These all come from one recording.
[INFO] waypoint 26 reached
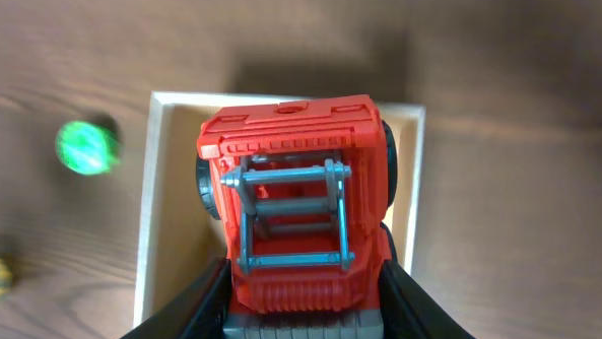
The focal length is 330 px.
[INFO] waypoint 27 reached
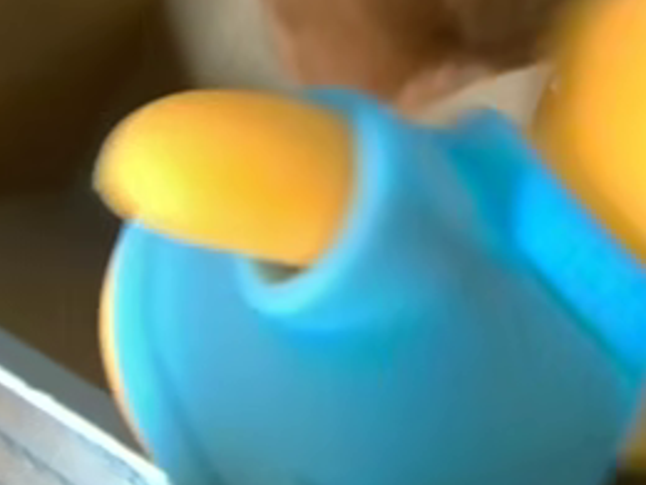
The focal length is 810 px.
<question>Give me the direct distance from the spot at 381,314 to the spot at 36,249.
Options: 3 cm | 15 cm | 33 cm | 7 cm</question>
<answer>15 cm</answer>
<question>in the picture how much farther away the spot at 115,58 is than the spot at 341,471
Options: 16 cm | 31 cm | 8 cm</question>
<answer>16 cm</answer>
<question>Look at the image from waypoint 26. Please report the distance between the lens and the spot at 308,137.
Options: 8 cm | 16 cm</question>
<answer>8 cm</answer>
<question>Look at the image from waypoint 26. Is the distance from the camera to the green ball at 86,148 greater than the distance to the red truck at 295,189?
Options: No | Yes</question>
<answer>Yes</answer>
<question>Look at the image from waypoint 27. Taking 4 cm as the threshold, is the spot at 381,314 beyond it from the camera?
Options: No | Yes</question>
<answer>Yes</answer>
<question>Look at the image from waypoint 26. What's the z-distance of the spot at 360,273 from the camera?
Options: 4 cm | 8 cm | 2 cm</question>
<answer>8 cm</answer>
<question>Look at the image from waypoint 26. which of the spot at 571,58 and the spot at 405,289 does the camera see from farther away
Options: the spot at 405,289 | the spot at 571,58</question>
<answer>the spot at 571,58</answer>
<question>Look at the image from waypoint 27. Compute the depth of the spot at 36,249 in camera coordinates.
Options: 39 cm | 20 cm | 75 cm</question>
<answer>20 cm</answer>
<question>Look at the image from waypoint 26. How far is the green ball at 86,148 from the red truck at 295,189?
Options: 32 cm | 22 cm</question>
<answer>32 cm</answer>
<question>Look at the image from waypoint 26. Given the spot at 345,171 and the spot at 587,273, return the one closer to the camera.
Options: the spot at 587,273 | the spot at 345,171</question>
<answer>the spot at 345,171</answer>
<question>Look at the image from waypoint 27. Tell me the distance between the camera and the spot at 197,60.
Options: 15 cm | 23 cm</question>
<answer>23 cm</answer>
